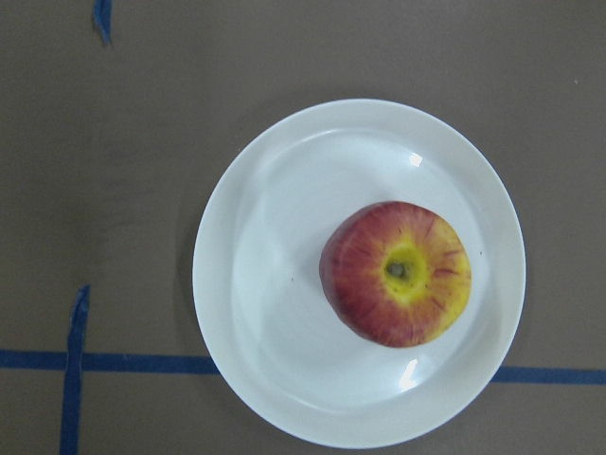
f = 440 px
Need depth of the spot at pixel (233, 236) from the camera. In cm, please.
24.2 centimetres
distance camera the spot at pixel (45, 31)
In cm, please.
23.5 centimetres
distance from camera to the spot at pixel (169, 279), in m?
0.243 metres
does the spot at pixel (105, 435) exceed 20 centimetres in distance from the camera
Yep
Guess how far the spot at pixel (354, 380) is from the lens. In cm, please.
24.8 centimetres
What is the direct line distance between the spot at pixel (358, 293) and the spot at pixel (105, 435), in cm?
16.0 centimetres
